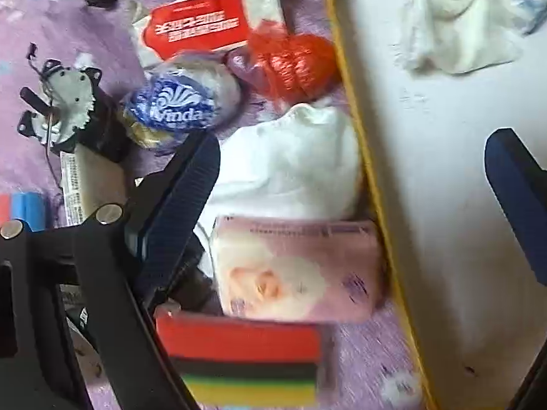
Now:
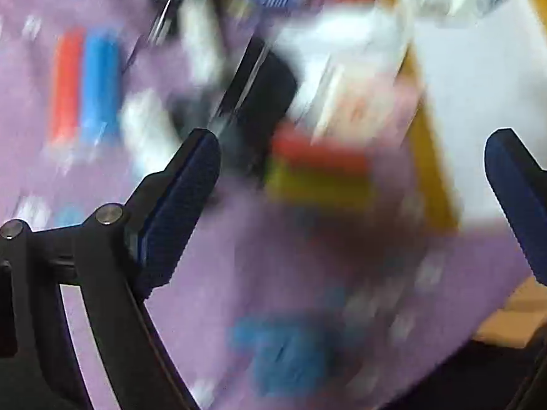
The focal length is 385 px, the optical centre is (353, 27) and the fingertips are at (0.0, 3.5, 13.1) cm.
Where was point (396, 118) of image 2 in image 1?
[342, 282]
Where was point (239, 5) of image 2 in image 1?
[142, 134]
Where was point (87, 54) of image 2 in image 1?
[14, 211]
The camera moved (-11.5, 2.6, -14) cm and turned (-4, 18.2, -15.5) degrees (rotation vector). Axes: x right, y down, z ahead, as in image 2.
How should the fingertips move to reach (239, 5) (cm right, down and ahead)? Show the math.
In image 1: (142, 134)
Lens distortion: too large to triangulate
Depth ≈ 30.4 cm
Right of the camera ≈ -9.3 cm
Down from the camera ≈ -1.7 cm
Offset = (right, down, depth) - fingertips = (-9.3, -1.7, 30.4) - (0.0, 3.5, 13.1) = (-9.3, -5.2, 17.3) cm
Between the fingers? no
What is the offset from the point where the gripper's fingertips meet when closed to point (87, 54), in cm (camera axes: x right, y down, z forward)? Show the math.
In image 1: (14, 211)
Lens distortion: too large to triangulate
Depth ≈ 22.5 cm
Right of the camera ≈ -18.9 cm
Down from the camera ≈ 1.9 cm
Offset = (right, down, depth) - fingertips = (-18.9, 1.9, 22.5) - (0.0, 3.5, 13.1) = (-18.9, -1.6, 9.4) cm
Between the fingers? no
